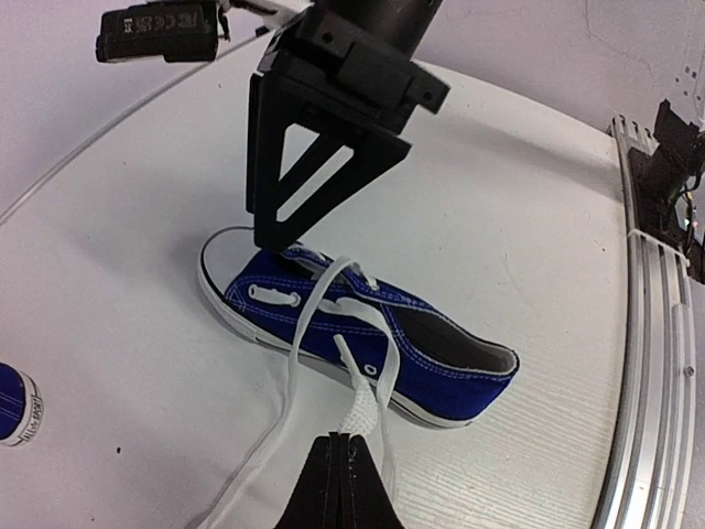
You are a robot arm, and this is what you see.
Is point x=347, y=438 farther from the camera than the shoe near x=376, y=331, or is it the other way around?
the shoe near x=376, y=331
Is point x=384, y=439 farther from the camera than point x=620, y=154, or is it the other way around?
point x=620, y=154
Is point x=304, y=327 farther from the camera than point x=314, y=498, or is it the other way around?
point x=304, y=327
Is point x=259, y=166 farther from the camera than point x=351, y=39, or is it the other way around?
point x=259, y=166
